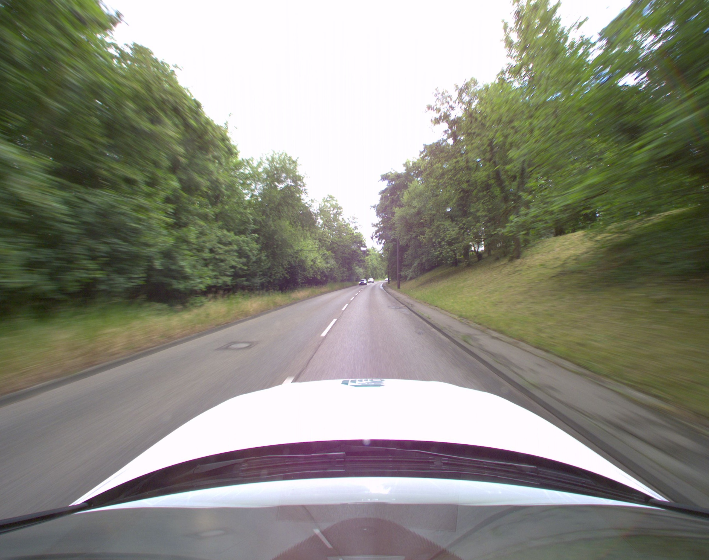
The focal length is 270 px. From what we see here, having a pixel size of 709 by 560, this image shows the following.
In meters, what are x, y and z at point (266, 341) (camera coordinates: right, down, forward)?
(-2.31, 1.55, 6.56)

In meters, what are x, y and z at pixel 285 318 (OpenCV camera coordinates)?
(-2.86, 1.56, 10.34)

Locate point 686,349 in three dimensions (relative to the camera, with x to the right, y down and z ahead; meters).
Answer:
(4.37, 0.93, 3.54)

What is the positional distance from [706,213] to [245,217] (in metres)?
16.0

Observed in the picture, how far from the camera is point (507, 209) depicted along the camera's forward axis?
14.3m

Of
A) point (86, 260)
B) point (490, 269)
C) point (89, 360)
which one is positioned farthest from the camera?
point (490, 269)

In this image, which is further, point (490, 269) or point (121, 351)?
point (490, 269)

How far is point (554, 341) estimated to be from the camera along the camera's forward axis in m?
5.06

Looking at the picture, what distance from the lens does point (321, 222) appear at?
1953cm

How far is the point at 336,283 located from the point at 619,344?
125ft

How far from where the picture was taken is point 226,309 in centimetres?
952

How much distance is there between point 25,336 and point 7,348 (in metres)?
0.32

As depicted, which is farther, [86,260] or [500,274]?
[500,274]

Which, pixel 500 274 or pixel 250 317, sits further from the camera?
pixel 500 274

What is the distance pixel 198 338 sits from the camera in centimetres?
694

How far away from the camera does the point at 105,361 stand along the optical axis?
186 inches

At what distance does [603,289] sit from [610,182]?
3185mm

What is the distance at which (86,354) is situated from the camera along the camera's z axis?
15.1 feet

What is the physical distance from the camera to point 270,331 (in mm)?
7789

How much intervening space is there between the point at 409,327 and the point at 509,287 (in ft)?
17.8

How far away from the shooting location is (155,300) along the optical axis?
10623 mm

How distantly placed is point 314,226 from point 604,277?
50.6ft

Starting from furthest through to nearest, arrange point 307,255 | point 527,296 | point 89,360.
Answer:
point 307,255 → point 527,296 → point 89,360
